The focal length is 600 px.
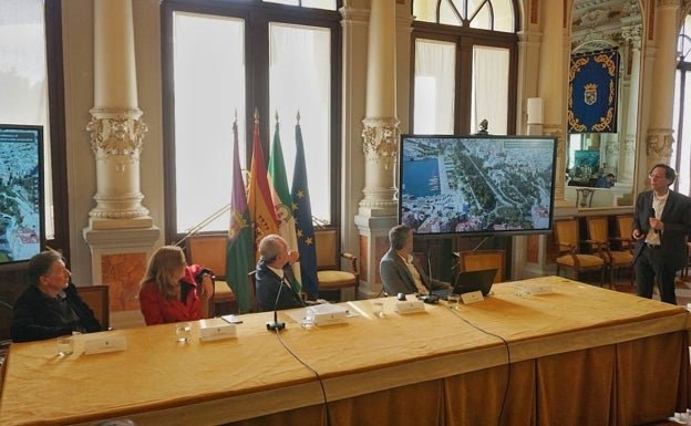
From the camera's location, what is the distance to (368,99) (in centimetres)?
638

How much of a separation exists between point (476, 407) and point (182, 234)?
148 inches

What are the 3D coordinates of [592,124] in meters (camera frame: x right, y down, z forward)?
(3.56, -1.28, 8.68)

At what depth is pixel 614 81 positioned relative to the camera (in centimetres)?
851

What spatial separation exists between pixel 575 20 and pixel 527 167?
187 inches

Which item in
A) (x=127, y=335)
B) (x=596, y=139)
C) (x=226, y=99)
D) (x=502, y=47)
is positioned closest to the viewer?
(x=127, y=335)

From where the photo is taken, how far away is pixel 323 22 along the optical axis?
20.9 feet

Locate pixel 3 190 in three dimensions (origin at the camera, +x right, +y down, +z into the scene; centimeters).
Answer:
(-230, -15, 405)

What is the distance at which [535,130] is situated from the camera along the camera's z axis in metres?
6.98

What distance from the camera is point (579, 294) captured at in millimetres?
3979

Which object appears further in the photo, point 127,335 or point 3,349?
point 3,349

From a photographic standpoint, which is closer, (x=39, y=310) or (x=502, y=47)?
(x=39, y=310)

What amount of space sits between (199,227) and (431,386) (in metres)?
3.65

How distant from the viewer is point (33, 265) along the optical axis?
3.09 metres

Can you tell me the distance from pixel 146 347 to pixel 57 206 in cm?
299

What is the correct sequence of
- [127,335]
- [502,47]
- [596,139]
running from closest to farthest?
[127,335] < [502,47] < [596,139]

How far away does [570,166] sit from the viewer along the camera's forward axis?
10.3 meters

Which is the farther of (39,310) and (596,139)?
(596,139)

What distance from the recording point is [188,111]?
5809 millimetres

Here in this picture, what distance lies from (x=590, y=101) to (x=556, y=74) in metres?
1.60

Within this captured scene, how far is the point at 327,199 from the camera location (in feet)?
21.5

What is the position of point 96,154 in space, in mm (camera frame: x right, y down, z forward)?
(-2104, -497, 5102)

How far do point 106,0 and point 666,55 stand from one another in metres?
7.35
